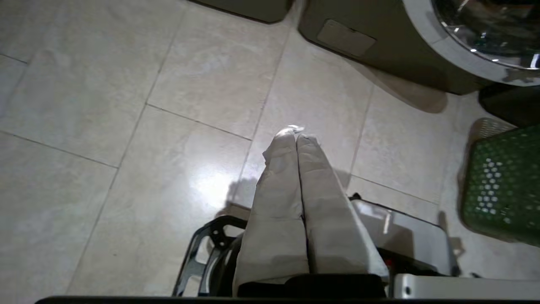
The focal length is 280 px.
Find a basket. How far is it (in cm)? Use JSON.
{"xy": [502, 185], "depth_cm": 80.2}
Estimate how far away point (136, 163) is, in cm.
80.5
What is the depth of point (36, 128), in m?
0.78
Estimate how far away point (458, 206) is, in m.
0.94
